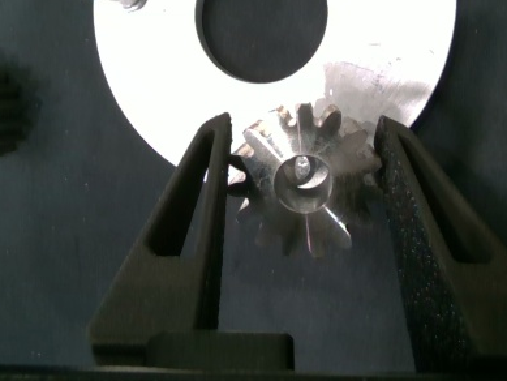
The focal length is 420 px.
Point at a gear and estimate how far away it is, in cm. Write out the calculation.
Pixel: (309, 158)
Endpoints: (278, 237), (326, 109)
Apparent span = √((326 - 278)² + (237 - 109)²) = 137 px
True span ≈ 3.6 cm
Distance = focal length × true span / apparent span = 420 × 3.6 / 137 = 11.0 cm
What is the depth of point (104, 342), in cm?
6.4
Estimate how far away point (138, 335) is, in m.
0.064
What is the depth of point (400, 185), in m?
0.100
